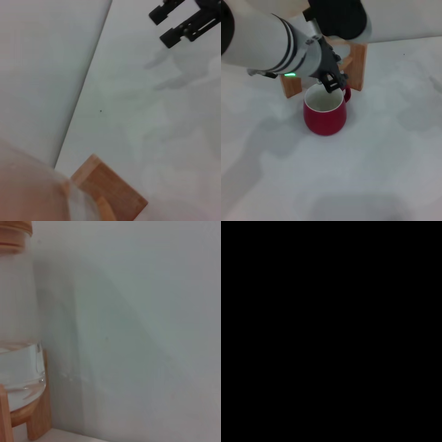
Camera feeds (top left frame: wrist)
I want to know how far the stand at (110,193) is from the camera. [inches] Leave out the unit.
11
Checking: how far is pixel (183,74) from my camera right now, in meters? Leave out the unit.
0.40
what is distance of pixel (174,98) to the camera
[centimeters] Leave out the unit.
39
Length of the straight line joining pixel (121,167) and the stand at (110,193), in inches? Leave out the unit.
4
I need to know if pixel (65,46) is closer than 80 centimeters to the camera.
yes
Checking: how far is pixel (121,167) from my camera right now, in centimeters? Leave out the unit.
37
